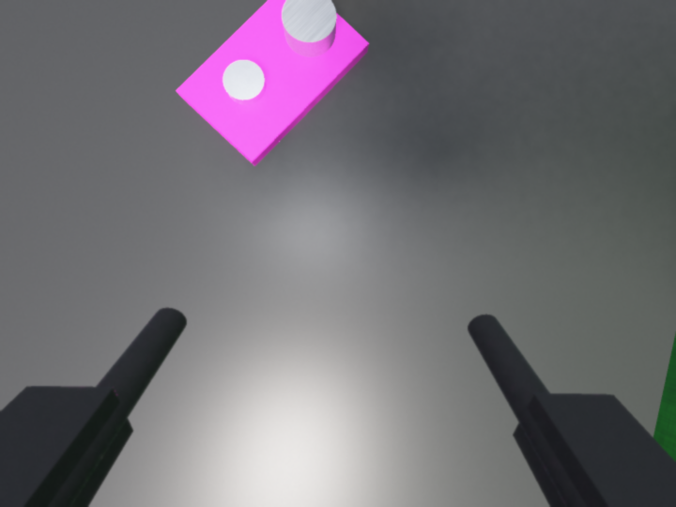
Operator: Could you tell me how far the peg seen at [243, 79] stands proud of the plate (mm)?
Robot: Approximately 7 mm.
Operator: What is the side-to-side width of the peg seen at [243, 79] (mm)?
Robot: Approximately 30 mm.
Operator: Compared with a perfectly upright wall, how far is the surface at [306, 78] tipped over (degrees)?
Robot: Approximately 90°.
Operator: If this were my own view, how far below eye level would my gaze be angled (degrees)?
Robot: Approximately 87°.
